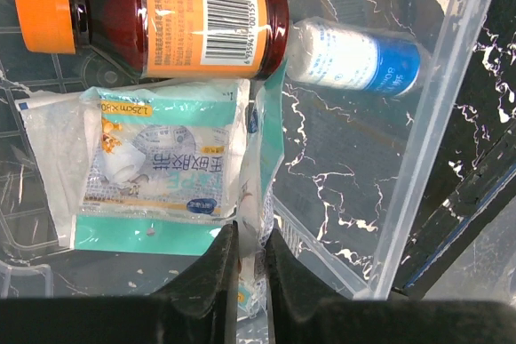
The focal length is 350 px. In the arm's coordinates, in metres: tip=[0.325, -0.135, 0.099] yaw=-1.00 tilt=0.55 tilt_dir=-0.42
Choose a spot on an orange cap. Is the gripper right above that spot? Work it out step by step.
Orange cap: at (44, 13)
Where the gripper would land: (214, 183)
Error right in the picture: about -0.056 m
Error up in the picture: about 0.085 m
Picture right, in the arm's axes = (cos(yaw), sin(yaw)) = (cos(-1.00), sin(-1.00)) = (0.540, -0.841)
Picture up, in the arm's axes = (-sin(yaw), cos(yaw)) = (0.841, 0.540)
Move = error right * picture right + error up * picture up = -0.056 * (0.540, -0.841) + 0.085 * (0.841, 0.540) = (0.041, 0.093) m
New position = tip + move = (0.325, -0.135) + (0.041, 0.093) = (0.366, -0.042) m
Length of the move = sqrt(0.041^2 + 0.093^2) = 0.102 m
Lined up (within 0.02 m)? 0.102 >= 0.02, so no
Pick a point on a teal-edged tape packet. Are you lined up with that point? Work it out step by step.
Teal-edged tape packet: at (157, 166)
Where the gripper would land: (214, 183)
Error right in the picture: about -0.027 m
Error up in the picture: about 0.012 m
Picture right, in the arm's axes = (cos(yaw), sin(yaw)) = (cos(-1.00), sin(-1.00)) = (0.540, -0.841)
Picture up, in the arm's axes = (-sin(yaw), cos(yaw)) = (0.841, 0.540)
Move = error right * picture right + error up * picture up = -0.027 * (0.540, -0.841) + 0.012 * (0.841, 0.540) = (-0.004, 0.029) m
New position = tip + move = (0.325, -0.135) + (-0.004, 0.029) = (0.321, -0.106) m
Length of the move = sqrt((-0.004)^2 + 0.029^2) = 0.029 m
Lined up (within 0.02 m)? 0.029 >= 0.02, so no
